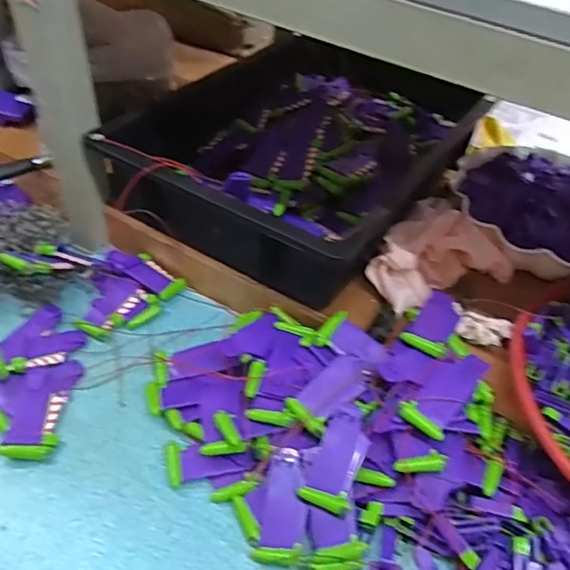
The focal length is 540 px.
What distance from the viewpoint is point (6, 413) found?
488 mm

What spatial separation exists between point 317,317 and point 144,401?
0.613ft

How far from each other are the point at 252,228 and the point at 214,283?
0.127 metres

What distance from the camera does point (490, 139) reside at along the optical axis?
773mm

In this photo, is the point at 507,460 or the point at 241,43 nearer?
the point at 507,460

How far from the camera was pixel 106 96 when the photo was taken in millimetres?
663

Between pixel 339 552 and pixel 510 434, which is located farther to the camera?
pixel 510 434

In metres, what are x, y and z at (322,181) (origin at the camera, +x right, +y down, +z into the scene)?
(0.043, -0.119, 0.637)

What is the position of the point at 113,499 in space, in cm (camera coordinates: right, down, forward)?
(-14.4, 18.0, 45.1)

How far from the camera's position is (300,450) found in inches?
17.98

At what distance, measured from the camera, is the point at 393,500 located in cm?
43.8

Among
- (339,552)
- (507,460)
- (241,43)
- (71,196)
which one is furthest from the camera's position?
(241,43)

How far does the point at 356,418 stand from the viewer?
0.459 metres

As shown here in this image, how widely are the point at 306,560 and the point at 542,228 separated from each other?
40.6 centimetres

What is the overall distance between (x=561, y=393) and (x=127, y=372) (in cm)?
39.9

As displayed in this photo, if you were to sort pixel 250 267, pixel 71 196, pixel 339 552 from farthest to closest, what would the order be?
pixel 71 196, pixel 250 267, pixel 339 552

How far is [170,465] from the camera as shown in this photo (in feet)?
1.536

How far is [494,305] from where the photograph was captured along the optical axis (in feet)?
1.828

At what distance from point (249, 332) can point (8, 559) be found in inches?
10.69

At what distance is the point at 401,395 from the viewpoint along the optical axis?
458 millimetres

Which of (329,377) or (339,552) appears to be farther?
(329,377)

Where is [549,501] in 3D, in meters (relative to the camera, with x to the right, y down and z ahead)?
(0.218, 0.179, 0.438)

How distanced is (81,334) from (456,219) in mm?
415
